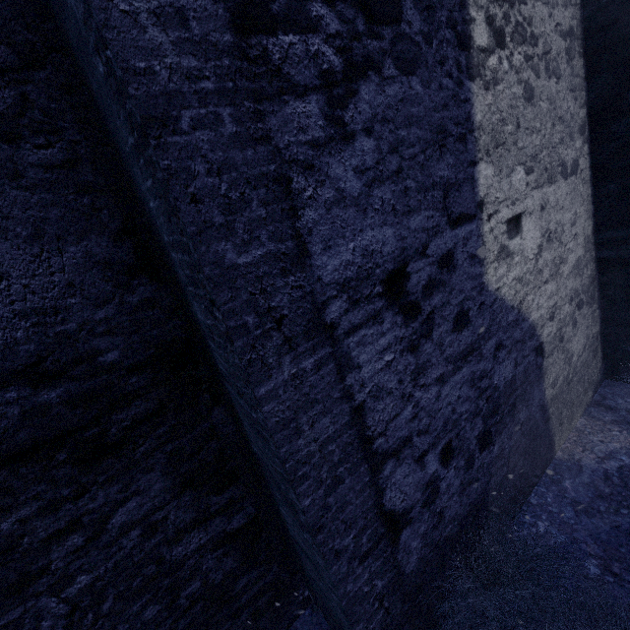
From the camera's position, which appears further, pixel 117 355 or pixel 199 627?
pixel 199 627

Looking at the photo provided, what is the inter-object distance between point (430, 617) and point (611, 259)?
383 cm

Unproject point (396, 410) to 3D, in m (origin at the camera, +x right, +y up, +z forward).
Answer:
(0.46, -0.55, 1.80)

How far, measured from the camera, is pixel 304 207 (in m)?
1.38

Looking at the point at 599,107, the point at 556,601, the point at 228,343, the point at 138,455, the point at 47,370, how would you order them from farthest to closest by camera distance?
1. the point at 599,107
2. the point at 556,601
3. the point at 138,455
4. the point at 47,370
5. the point at 228,343

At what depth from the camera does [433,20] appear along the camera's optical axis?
69.9 inches

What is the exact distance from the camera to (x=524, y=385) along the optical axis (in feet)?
8.82

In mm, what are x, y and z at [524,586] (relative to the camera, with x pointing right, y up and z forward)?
(1388, -1799, 2090)

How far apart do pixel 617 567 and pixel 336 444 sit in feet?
8.00

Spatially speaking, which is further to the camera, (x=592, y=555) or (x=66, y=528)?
(x=592, y=555)

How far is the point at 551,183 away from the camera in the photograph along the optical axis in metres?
2.75

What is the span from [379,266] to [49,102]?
1728 millimetres

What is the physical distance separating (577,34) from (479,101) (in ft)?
6.19

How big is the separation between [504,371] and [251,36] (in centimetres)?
263

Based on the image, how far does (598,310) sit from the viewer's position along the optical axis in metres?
3.64

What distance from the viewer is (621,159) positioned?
306cm

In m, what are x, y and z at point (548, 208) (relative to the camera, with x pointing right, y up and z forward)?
(2.04, 0.93, 2.74)

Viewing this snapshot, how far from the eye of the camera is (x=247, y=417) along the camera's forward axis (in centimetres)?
160

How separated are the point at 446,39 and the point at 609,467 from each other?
3.75 meters

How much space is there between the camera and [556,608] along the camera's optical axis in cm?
182

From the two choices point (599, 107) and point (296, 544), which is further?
point (599, 107)

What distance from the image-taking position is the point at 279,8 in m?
1.26

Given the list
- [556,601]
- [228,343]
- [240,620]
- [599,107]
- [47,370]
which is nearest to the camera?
[228,343]
